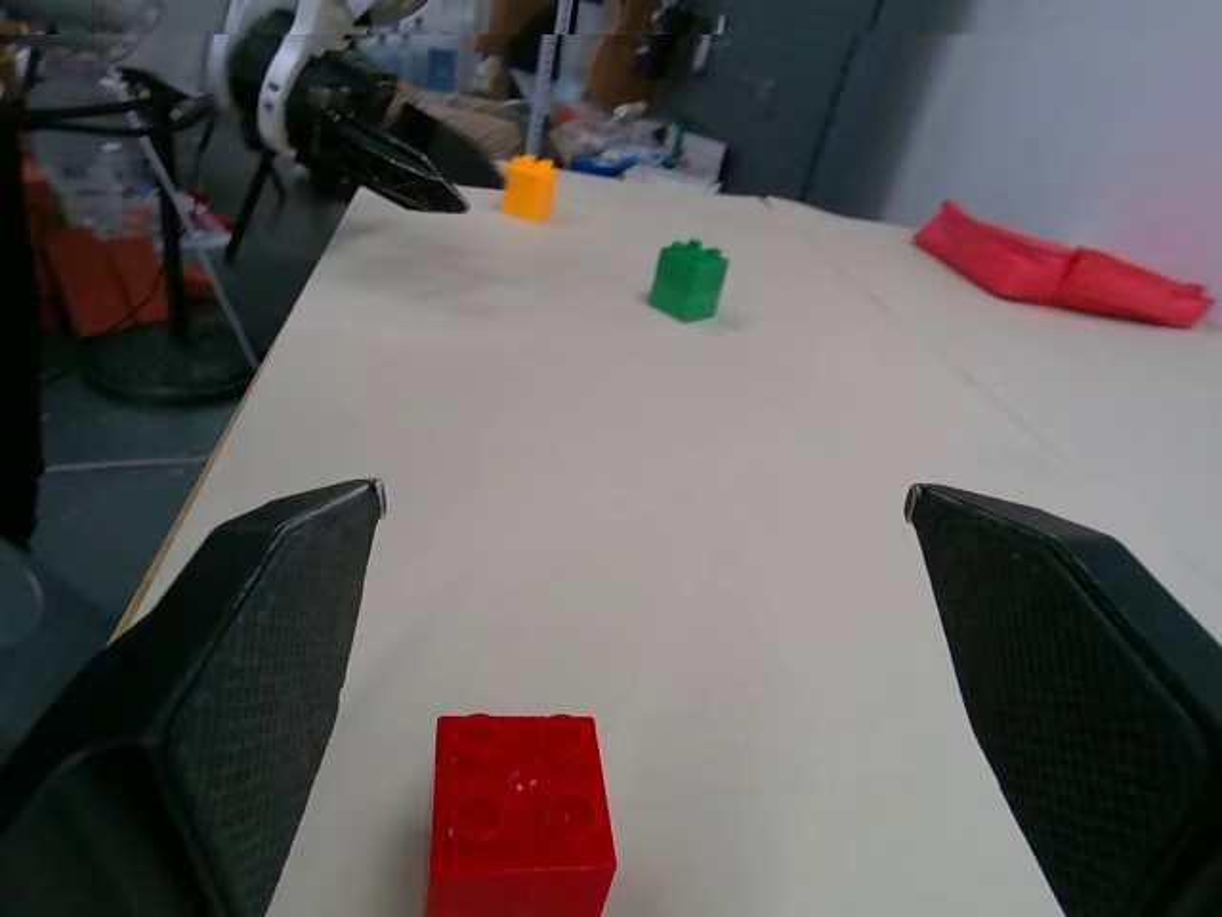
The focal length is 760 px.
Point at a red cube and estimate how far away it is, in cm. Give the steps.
Pixel: (524, 845)
Edges: (434, 815), (608, 815)
Apparent span = 608 - 434 = 174 px
Real span ≈ 3.0 cm
Distance from the camera = focal length × real span / apparent span = 760 × 3.0 / 174 = 13.1 cm
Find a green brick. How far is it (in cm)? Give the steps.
Pixel: (690, 281)
Edges: (679, 320), (699, 242)
Apparent span = √((699 - 679)² + (320 - 242)²) = 81 px
Real span ≈ 4.6 cm
Distance from the camera = focal length × real span / apparent span = 760 × 4.6 / 81 = 43.2 cm
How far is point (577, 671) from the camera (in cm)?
20.6
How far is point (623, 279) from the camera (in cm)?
50.2
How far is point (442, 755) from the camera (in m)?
0.14
